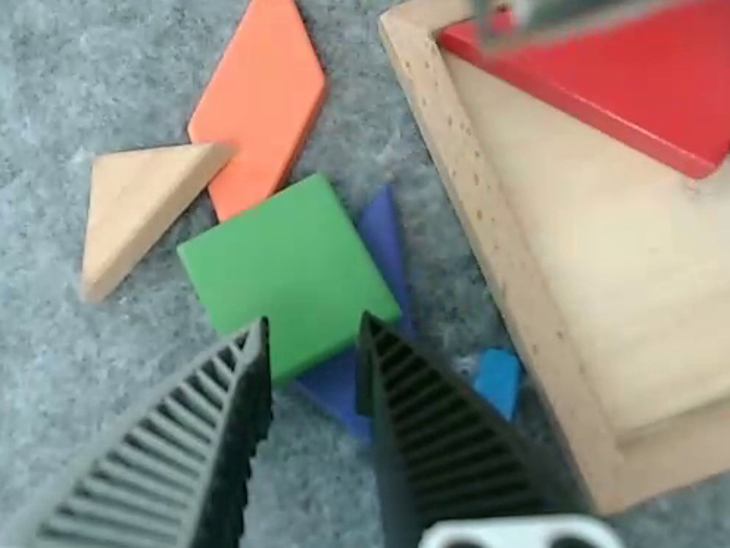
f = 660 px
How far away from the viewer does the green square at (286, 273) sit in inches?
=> In this image, the depth of the green square at (286, 273) is roughly 5.4 in.
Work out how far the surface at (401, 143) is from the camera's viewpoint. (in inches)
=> The surface at (401, 143) is at a depth of 6.3 in.
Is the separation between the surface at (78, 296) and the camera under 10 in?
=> yes
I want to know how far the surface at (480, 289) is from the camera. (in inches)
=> The photo places the surface at (480, 289) at a depth of 6.0 in.
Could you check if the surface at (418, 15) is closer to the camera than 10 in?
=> yes
